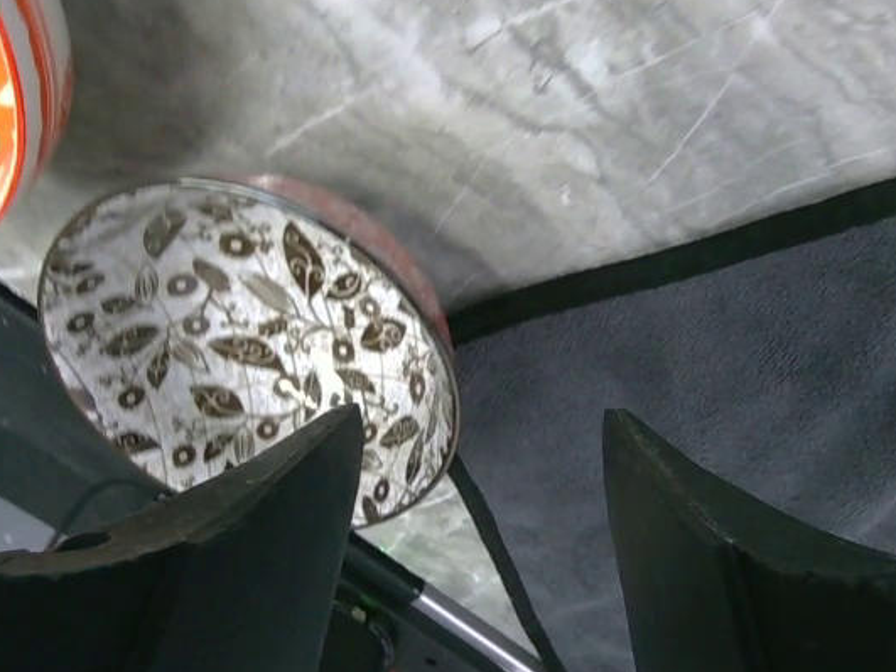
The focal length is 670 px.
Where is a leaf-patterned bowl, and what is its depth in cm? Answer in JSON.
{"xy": [210, 314], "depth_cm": 21.9}
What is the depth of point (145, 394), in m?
0.207
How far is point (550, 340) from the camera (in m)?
0.218
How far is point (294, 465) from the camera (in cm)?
10.4
